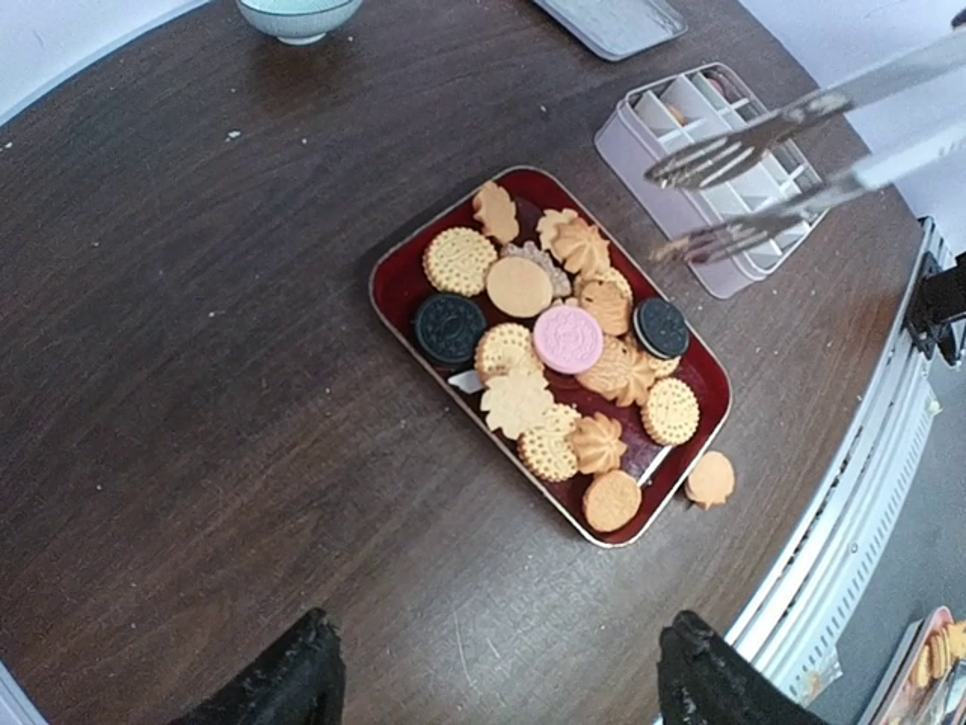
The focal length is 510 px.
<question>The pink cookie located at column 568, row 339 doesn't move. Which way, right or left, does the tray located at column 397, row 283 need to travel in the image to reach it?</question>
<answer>right</answer>
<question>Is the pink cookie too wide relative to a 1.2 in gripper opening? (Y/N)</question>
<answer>Y</answer>
